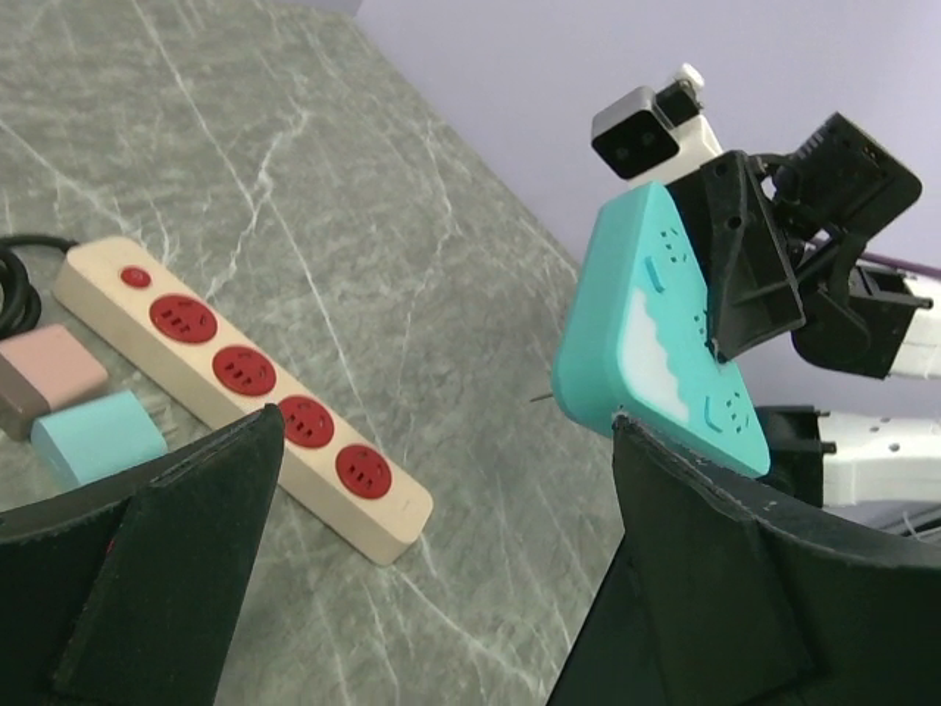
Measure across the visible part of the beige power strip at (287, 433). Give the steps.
Physical span ≈ 24.6 cm
Endpoints: (72, 250), (414, 541)
Span in pixels = √((414 - 72)² + (541 - 250)²) = 449 px
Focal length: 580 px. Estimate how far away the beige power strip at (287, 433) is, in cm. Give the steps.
Distance = focal length × physical span / span in pixels = 580 × 24.6 / 449 = 31.8 cm
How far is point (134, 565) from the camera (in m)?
0.085
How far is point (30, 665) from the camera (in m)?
0.067
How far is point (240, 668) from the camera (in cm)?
26.9
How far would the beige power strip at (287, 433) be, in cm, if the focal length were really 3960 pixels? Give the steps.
Distance = focal length × physical span / span in pixels = 3960 × 24.6 / 449 = 217.0 cm
